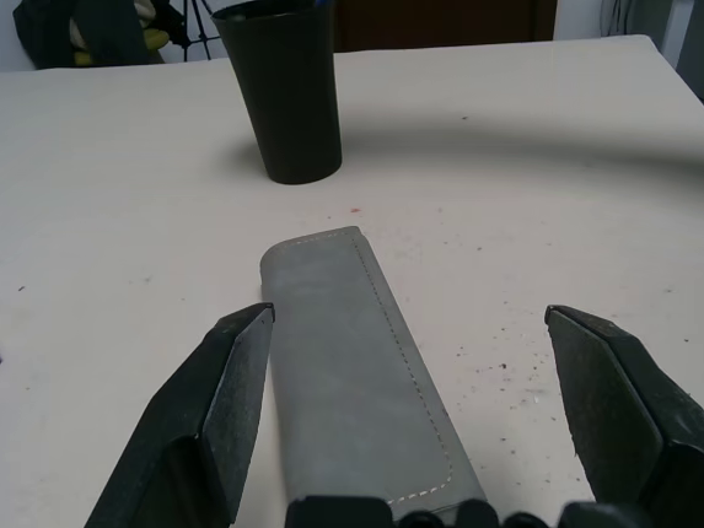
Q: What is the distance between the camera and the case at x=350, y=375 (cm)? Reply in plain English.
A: The depth of the case at x=350, y=375 is 17.3 centimetres.
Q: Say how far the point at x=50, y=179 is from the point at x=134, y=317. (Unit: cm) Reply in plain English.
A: The point at x=50, y=179 and the point at x=134, y=317 are 24.5 centimetres apart.
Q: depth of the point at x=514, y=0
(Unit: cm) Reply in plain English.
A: In camera coordinates, the point at x=514, y=0 has a depth of 169.7 centimetres.
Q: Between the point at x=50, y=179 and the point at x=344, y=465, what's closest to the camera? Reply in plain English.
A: Looking at the point at x=50, y=179 and the point at x=344, y=465, what sits nearer the lens is the point at x=344, y=465.
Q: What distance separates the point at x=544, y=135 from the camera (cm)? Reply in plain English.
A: The range from the camera to the point at x=544, y=135 is 37.3 centimetres.
